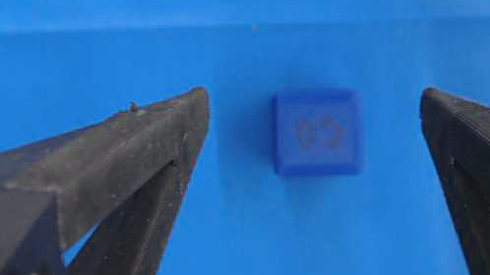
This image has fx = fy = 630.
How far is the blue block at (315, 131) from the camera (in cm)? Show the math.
Real size ≈ 3.9 cm
Opposite edges: (275, 132), (362, 131)
Size in pixels = √((362 − 275)² + (132 − 131)²) = 87 px
Depth = focal length × real size / size in pixels = 630 × 3.9 / 87 = 28.2 cm
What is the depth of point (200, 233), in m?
0.319
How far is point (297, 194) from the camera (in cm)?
32.3
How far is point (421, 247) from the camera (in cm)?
32.4
